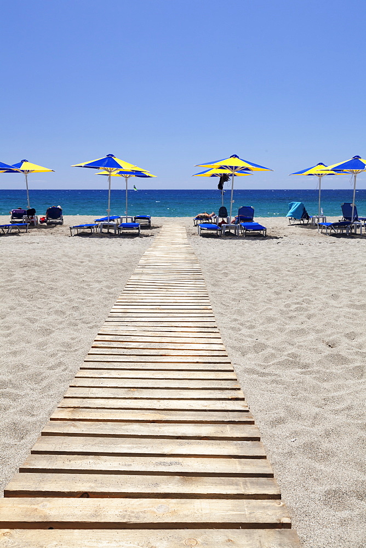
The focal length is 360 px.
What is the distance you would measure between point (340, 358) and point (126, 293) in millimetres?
3110

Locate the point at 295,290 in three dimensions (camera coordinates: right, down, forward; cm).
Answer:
(185, 27, 597)

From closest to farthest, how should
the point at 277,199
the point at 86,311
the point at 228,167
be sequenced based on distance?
the point at 86,311
the point at 228,167
the point at 277,199

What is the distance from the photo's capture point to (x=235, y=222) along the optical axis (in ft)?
45.4

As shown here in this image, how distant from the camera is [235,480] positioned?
6.02ft

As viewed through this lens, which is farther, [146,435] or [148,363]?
[148,363]

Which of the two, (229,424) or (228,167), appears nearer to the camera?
(229,424)

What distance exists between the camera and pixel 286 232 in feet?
45.5

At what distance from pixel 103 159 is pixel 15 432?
11.1 metres

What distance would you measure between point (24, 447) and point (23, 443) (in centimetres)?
5

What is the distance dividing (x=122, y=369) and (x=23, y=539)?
157cm

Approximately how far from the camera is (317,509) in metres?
1.95

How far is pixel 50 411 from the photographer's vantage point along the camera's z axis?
281 cm

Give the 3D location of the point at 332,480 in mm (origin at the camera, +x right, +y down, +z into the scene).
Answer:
(889, 1227, 2154)

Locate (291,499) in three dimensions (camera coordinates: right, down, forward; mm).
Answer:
(605, 1254, 2020)

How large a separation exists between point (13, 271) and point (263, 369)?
522cm

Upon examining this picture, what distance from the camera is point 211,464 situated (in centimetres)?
194

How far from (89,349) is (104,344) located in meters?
0.37

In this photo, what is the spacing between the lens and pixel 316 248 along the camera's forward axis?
9891mm

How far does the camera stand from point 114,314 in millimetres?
4488

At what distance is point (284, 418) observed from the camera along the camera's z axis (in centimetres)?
276

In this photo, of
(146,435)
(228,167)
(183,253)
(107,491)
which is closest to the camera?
(107,491)

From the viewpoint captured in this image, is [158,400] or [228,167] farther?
[228,167]
